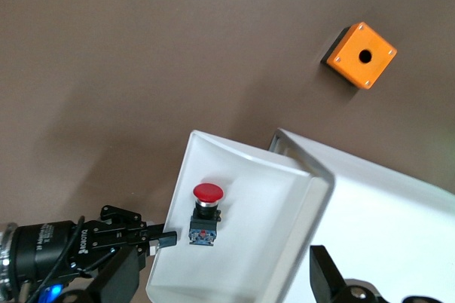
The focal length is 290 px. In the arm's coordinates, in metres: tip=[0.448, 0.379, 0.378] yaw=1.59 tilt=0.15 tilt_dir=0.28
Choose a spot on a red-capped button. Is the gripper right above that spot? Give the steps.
Red-capped button: pixel (206, 192)
Going straight down, the gripper lands at: (226, 125)
Error right in the picture ≈ -0.026 m
Error up in the picture ≈ -0.056 m
Picture right, in the arm's axes = (cos(yaw), sin(yaw)) = (cos(1.59), sin(1.59)) = (-0.019, 1.000)
Picture up, in the arm's axes = (-sin(yaw), cos(yaw)) = (-1.000, -0.019)
Move = error right · picture right + error up · picture up = -0.026 · (-0.019, 1.000) + (-0.056) · (-1.000, -0.019) = (0.056, -0.025) m
Target = tip + move = (0.448, 0.379) + (0.056, -0.025) = (0.504, 0.354) m
Distance to move = √(0.056² + (-0.025)²) = 0.061 m
Lined up (within 0.02 m)? 0.061 ≥ 0.02, so no
